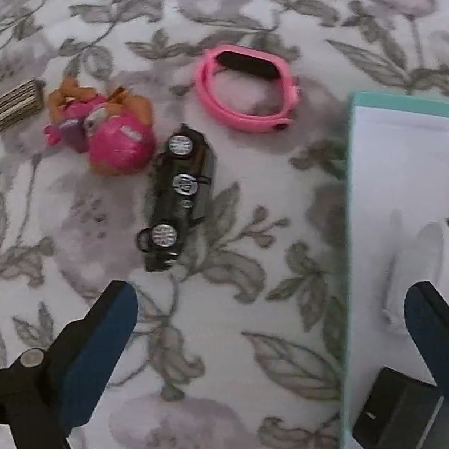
camera to the black toy car distance pls
Use a full sentence.
The depth at the black toy car is 16.1 cm.
I want to know how far the pink watch is from the camera. Use a full sentence.
The camera's distance to the pink watch comes out to 20.3 cm.
Set the gripper width for the black toy car: how wide is it? Use a full sentence.
From the image, the width of the black toy car is estimated at 2.8 cm.
Teleop here, how wide is the pink watch so I can set the jaws? Use a full sentence.
The real-world width of the pink watch is close to 6.2 cm.
